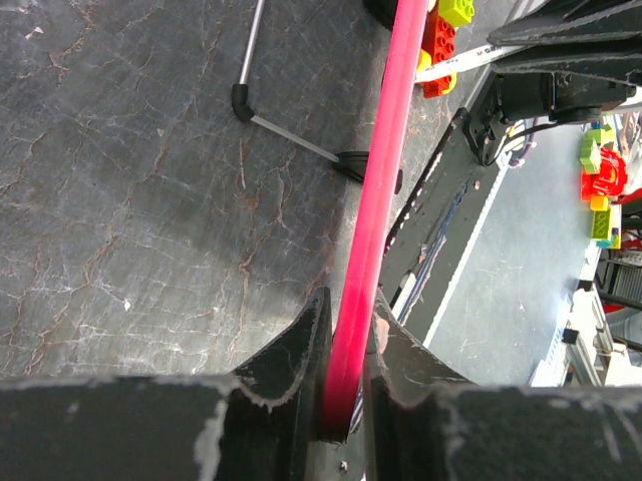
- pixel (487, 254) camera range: 55.8 centimeters.
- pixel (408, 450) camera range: 3.1 centimeters.
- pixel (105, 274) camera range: 25.6 centimeters.
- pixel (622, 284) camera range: 384.0 centimeters.
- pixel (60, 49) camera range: 23.6 centimeters.
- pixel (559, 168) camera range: 72.3 centimeters.
